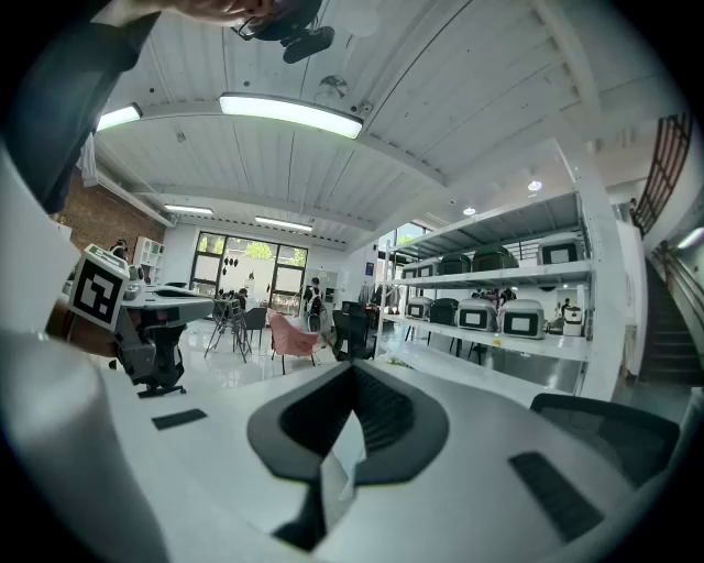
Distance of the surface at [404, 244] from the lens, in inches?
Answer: 71.2
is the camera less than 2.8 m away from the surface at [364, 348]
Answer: Yes.
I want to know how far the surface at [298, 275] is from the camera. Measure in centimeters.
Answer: 494.9
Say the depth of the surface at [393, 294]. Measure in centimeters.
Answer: 596.6
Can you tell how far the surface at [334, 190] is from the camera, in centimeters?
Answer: 257.4
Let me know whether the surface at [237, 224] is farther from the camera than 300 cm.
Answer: Yes.
